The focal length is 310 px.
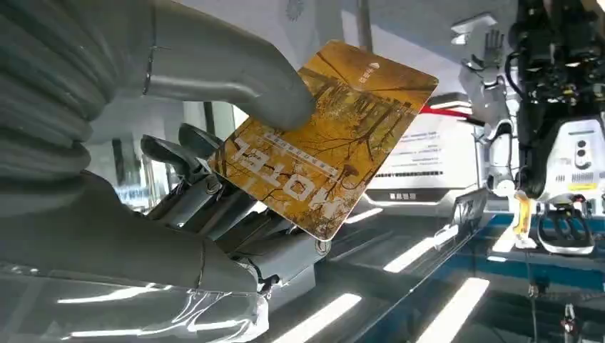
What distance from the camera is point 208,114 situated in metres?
3.36

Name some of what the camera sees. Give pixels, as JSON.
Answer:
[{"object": "yellow hotel card", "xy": [324, 139]}]

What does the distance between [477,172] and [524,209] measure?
531.4cm

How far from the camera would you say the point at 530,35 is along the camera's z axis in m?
1.47

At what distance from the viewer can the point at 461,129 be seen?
633.0 cm

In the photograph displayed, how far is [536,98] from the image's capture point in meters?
1.48

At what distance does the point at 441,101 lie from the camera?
6.29 metres

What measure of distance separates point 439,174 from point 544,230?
5.40 m

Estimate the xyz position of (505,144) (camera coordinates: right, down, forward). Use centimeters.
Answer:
(98.2, -14.0, 148.5)

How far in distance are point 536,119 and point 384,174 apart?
603.2 cm

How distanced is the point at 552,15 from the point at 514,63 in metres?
0.28

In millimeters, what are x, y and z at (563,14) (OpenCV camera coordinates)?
(1253, -762, 1471)

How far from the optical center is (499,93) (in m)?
1.50

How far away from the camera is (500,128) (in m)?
1.48

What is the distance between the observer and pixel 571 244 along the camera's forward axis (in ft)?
4.79
